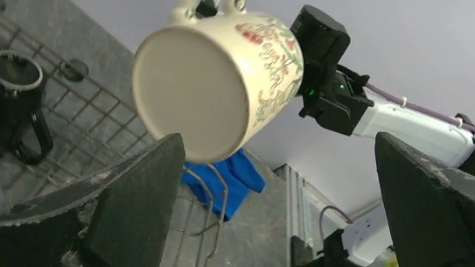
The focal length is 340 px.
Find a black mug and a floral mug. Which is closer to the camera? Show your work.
Black mug: pixel (21, 78), depth: about 34.6 cm
Floral mug: pixel (213, 78), depth: about 22.8 cm
Compare the depths: 22.8 < 34.6
Answer: floral mug
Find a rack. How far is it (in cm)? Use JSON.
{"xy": [97, 129], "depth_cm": 53.4}
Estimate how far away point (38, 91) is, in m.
0.356
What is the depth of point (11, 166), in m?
0.403
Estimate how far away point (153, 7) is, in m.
0.727
